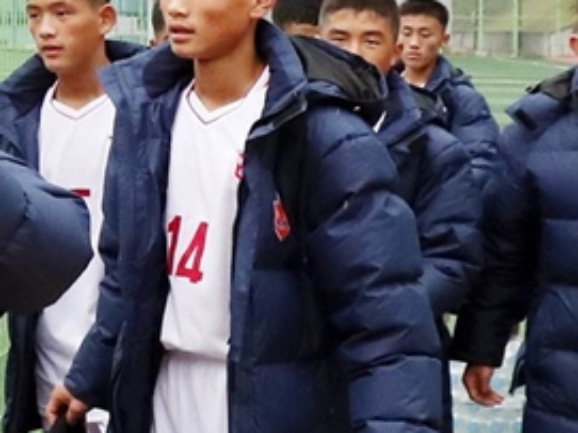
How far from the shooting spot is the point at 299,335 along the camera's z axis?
2886 millimetres

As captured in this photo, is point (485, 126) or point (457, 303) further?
point (485, 126)

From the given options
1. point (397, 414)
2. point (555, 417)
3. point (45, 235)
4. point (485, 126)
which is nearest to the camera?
point (45, 235)

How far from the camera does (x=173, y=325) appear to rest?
3042 millimetres

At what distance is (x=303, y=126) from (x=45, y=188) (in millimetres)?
666

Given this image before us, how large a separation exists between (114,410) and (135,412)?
44 mm

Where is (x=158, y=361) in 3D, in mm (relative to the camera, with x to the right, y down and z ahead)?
(-253, 282, 3087)

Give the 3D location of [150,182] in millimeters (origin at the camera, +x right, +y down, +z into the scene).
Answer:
(-263, -65, 3012)

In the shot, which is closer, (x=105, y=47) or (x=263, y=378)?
(x=263, y=378)

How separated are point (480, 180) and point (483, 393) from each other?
3.33 feet

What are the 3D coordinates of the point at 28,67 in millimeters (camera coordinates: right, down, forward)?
(-736, -423, 4452)

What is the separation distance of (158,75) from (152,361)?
1.87 feet

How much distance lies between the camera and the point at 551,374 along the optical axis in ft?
13.6

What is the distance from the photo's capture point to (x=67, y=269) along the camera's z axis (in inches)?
91.2

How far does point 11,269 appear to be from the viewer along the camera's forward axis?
7.39 ft

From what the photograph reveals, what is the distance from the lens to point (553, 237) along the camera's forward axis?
13.7 feet

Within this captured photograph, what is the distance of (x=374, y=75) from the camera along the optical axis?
10.1ft

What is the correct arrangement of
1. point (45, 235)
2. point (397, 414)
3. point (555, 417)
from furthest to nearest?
1. point (555, 417)
2. point (397, 414)
3. point (45, 235)

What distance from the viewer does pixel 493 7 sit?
52714 mm

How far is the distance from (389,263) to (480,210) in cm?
162

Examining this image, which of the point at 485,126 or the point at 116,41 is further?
the point at 485,126

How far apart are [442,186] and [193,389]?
1517mm

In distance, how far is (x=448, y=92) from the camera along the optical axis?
6150mm
